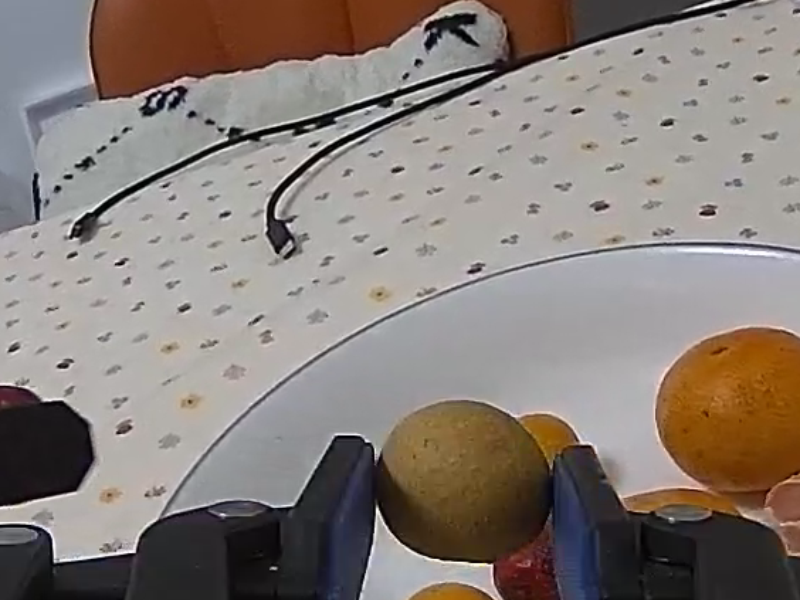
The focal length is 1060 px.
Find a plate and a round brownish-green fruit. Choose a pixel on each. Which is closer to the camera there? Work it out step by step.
Plate: at (585, 334), depth ≈ 29.4 cm
Round brownish-green fruit: at (458, 474), depth ≈ 13.1 cm
Comparison: 13.1 < 29.4
Answer: round brownish-green fruit
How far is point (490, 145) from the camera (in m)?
0.496
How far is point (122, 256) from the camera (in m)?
0.501
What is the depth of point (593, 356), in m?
0.291
